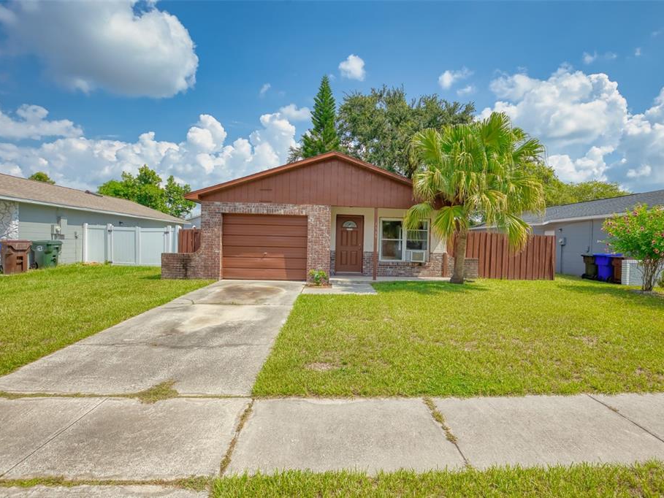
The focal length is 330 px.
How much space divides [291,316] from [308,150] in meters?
24.9

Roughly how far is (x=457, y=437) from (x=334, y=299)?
5.15m

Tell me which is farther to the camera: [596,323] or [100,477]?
[596,323]

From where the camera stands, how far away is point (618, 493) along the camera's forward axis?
1.98 m

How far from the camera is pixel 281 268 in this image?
36.1 feet

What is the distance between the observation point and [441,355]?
162 inches

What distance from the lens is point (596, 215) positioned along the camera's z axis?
14.0 meters

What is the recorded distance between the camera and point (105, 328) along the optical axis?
548cm

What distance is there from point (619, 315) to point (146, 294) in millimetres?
10315

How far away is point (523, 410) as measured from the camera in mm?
2909

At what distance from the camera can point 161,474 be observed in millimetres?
2234

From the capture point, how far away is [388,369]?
3.73 metres

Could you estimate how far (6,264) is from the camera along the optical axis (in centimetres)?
1172

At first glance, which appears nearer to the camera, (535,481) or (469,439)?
(535,481)

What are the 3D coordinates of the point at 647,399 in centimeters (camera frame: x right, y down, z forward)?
(310, 147, 309)

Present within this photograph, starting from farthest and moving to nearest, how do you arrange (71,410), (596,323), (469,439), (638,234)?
(638,234) → (596,323) → (71,410) → (469,439)

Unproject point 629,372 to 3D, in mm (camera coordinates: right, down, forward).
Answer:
(3425, 1413, 3631)

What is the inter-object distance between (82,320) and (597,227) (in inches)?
703

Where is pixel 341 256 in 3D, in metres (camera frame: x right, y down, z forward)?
(0.39, 0.28, 12.50)

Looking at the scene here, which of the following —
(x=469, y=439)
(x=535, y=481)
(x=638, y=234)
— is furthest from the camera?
(x=638, y=234)

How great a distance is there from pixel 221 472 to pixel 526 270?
12108mm

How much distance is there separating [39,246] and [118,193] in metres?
34.5
